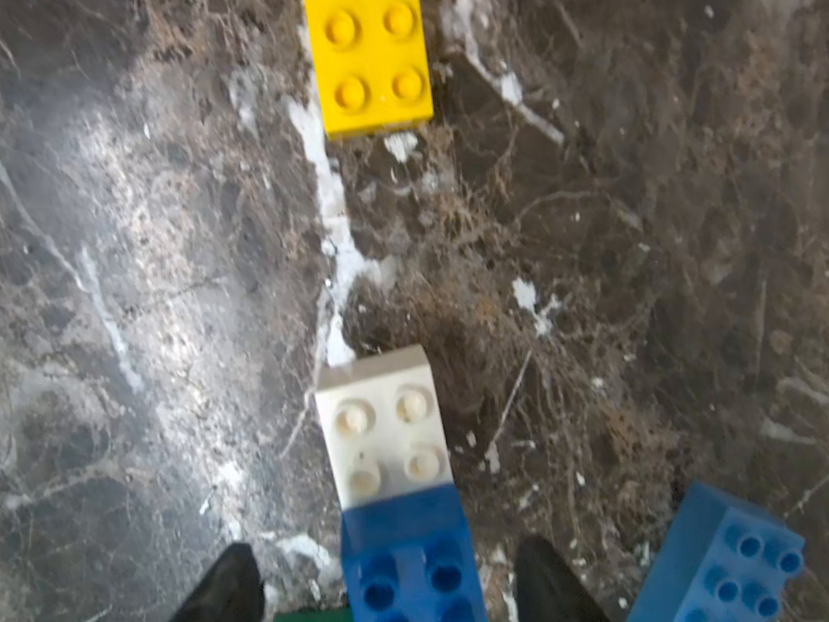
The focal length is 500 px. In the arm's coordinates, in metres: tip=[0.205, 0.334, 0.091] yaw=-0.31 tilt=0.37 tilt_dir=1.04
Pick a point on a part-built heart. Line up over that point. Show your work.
Part-built heart: pixel (386, 436)
Going straight down, the gripper lands at: (377, 473)
Error right in the image: about 0.004 m
Error up in the image: about 0.008 m
Image right, in the arm's axes = (cos(yaw), sin(yaw)) = (cos(-0.31), sin(-0.31)) = (0.952, -0.305)
Image up, in the arm's axes = (-sin(yaw), cos(yaw)) = (0.305, 0.952)
Move = error right * image right + error up * image up = 0.004 * (0.952, -0.305) + 0.008 * (0.305, 0.952) = (0.006, 0.006) m
Goal = tip + move = (0.205, 0.334) + (0.006, 0.006) = (0.211, 0.340) m
Length of the move = sqrt(0.006^2 + 0.006^2) = 0.008 m
Lined up already (within 0.02 m)? 0.008 < 0.02, so yes
